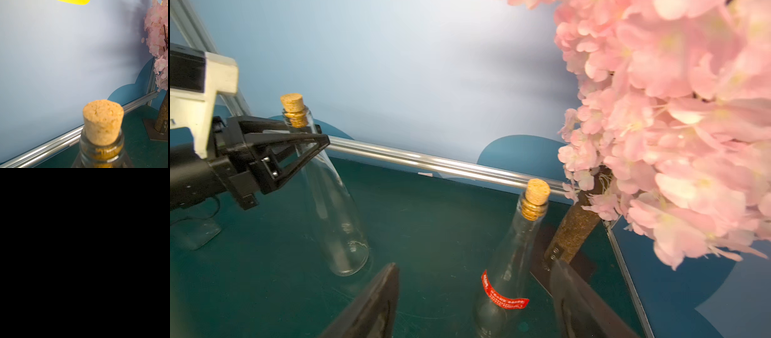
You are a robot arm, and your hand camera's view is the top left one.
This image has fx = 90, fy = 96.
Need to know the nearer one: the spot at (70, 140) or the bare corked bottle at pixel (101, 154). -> The bare corked bottle at pixel (101, 154).
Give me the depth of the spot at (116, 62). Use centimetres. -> 42.2 centimetres.
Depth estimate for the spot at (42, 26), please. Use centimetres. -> 28.6 centimetres.
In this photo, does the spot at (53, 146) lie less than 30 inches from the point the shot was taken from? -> Yes.
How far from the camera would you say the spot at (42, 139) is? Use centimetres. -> 38.2 centimetres.
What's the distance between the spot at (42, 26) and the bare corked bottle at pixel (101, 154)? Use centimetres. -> 31.5 centimetres.
